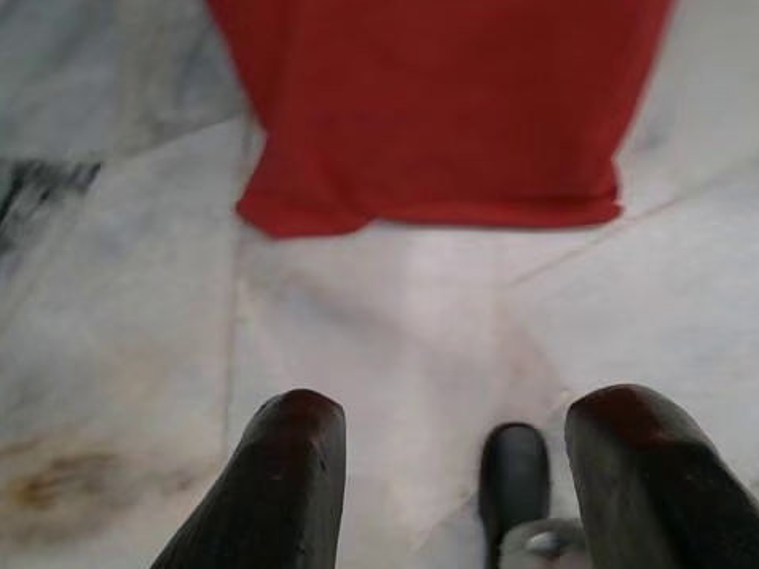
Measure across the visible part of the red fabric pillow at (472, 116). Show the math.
Real size ≈ 29.4 cm
Edges: (259, 116), (630, 116)
Apparent size = 630 - 259 = 371 px
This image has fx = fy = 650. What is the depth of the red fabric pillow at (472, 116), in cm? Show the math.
Depth = focal length · real size / apparent size = 650 · 29.4 / 371 = 51.5 cm
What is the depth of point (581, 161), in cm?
53.5
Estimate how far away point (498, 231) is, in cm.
63.4
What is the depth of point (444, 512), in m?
0.64
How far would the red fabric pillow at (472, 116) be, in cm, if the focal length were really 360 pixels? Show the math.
Depth = focal length · real size / apparent size = 360 · 29.4 / 371 = 28.5 cm
